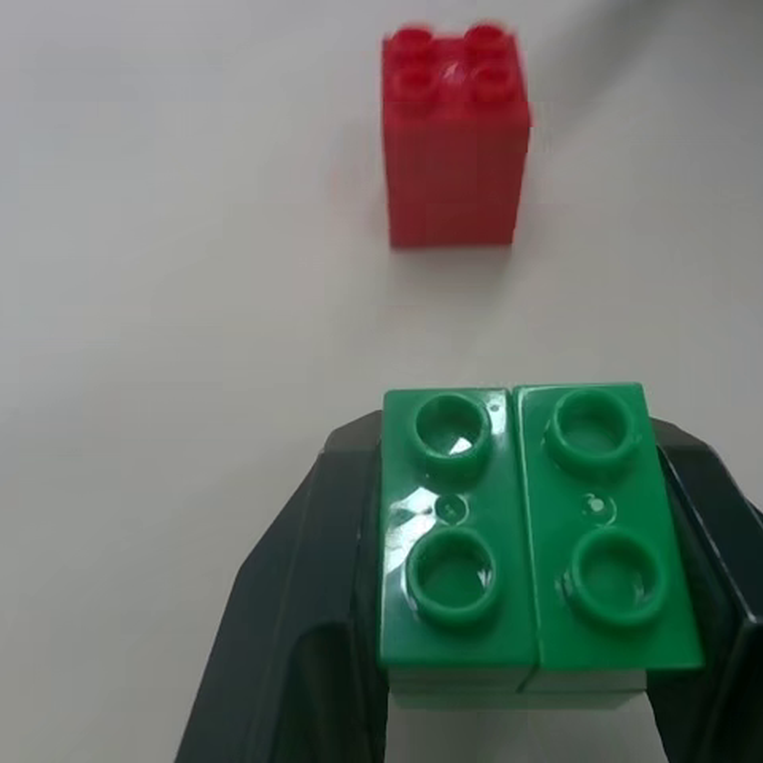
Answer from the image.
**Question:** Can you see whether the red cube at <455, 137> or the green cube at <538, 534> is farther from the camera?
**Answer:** red cube

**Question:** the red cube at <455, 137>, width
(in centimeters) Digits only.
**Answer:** 3.1

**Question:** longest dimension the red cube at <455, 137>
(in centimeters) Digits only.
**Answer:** 4.8

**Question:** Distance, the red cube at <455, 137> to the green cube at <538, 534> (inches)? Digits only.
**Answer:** 3.7

